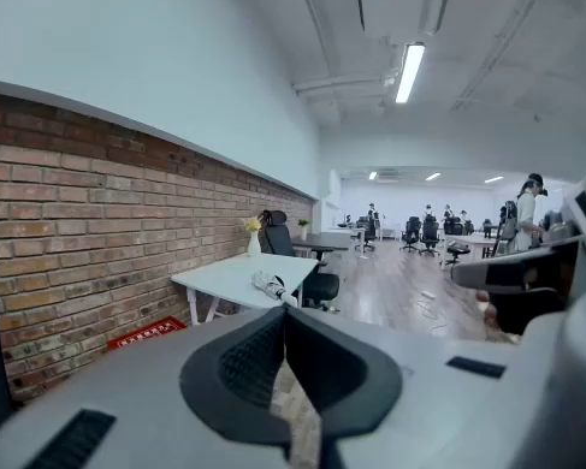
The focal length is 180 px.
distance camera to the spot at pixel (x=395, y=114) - 3.07 m
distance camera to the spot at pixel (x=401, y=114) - 3.03 m
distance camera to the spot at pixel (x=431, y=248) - 5.14 m
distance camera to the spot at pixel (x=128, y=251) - 0.61 m
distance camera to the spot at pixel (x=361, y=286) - 2.83 m
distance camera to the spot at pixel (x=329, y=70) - 1.94 m
